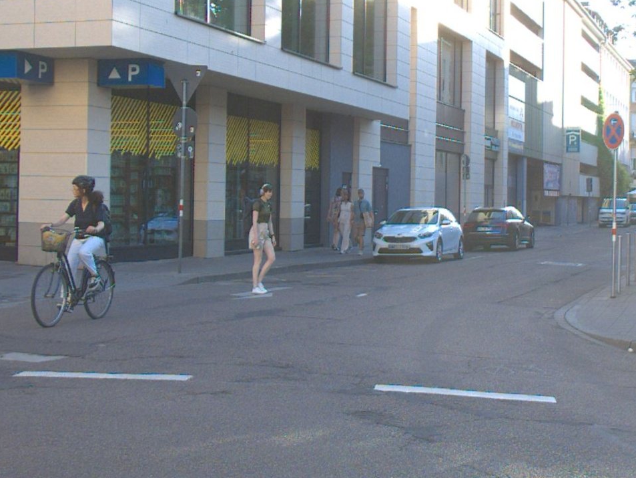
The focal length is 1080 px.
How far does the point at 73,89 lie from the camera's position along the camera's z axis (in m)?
20.7

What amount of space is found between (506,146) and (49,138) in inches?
1420

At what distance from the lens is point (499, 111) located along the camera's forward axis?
53.4m

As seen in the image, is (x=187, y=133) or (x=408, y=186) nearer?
(x=187, y=133)

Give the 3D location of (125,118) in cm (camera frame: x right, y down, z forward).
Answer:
(-395, -235, 2227)

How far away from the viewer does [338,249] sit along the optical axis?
103 feet

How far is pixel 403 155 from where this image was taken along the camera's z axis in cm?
3863

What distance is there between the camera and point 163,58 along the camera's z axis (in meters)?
20.3

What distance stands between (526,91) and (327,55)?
3248cm

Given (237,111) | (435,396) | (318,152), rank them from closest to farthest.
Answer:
(435,396) < (237,111) < (318,152)

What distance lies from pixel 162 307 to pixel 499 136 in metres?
40.0

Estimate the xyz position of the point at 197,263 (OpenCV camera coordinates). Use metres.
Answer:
(-2.57, 0.50, 23.27)

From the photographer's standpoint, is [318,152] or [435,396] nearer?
[435,396]

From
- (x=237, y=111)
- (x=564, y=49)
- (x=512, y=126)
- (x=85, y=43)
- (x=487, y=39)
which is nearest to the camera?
(x=85, y=43)

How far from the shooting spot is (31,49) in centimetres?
1934

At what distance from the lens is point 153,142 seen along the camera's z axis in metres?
23.4

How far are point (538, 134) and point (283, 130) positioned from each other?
1440 inches

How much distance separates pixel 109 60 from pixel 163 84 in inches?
43.1

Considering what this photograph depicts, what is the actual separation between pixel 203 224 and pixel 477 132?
2534 cm

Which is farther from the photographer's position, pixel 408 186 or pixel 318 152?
pixel 408 186

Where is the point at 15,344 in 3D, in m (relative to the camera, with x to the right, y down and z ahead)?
(-3.10, 1.03, 11.35)

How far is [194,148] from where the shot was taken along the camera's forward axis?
20.6m

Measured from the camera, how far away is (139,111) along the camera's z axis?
2278cm
